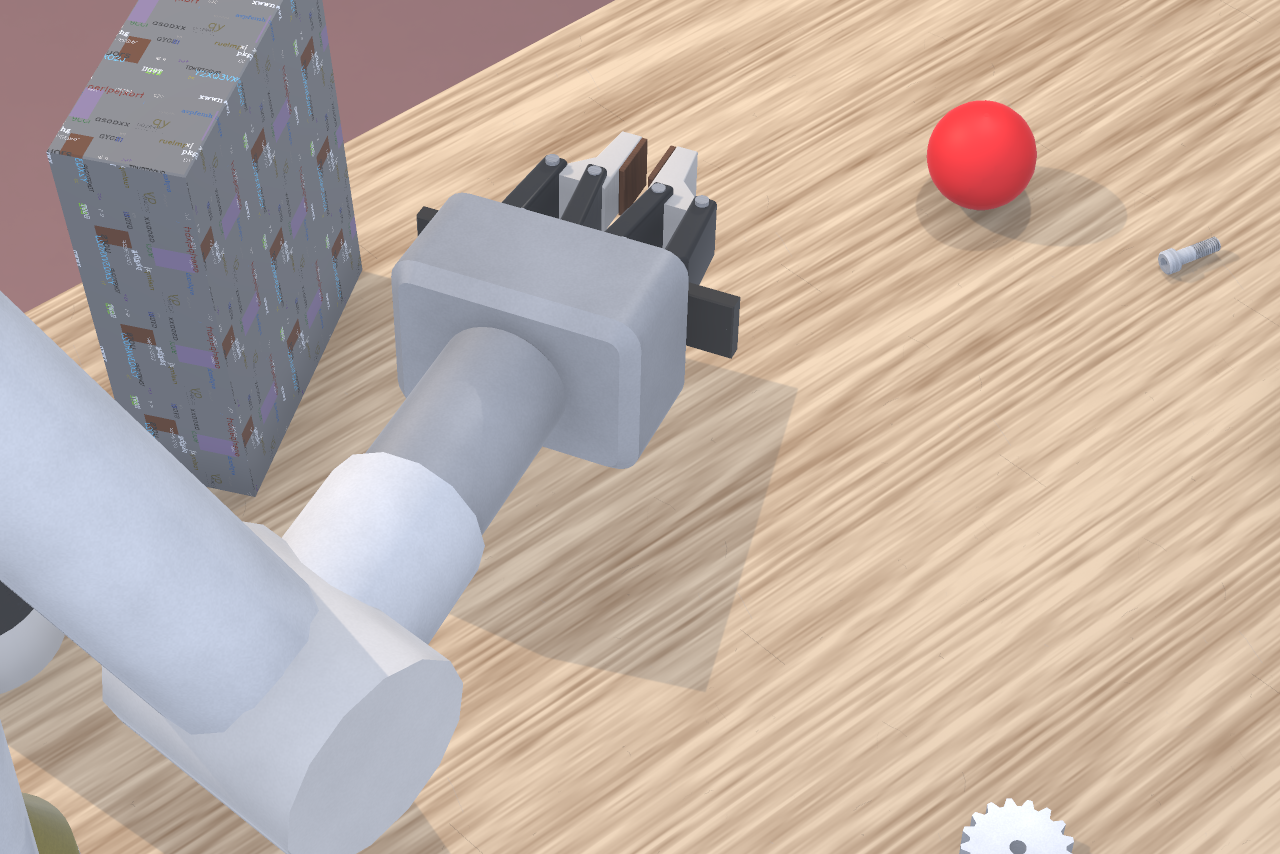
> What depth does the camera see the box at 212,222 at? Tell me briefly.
Relative to the camera, the box at 212,222 sits at a depth of 1065 mm.
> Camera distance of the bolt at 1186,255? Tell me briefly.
The bolt at 1186,255 appears at a camera distance of 1269 mm.
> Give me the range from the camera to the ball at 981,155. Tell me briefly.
From where the picture was taken, the ball at 981,155 is about 1263 mm away.
